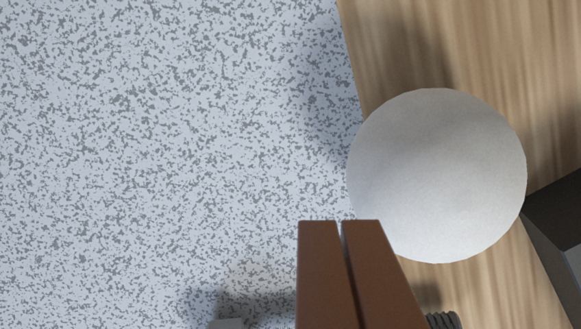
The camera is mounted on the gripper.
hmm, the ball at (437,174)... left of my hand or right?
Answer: right
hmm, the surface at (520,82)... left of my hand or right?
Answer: right
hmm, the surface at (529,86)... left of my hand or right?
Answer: right
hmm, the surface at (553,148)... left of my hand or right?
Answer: right
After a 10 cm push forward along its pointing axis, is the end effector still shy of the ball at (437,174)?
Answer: no
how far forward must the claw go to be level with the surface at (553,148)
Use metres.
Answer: 0.109
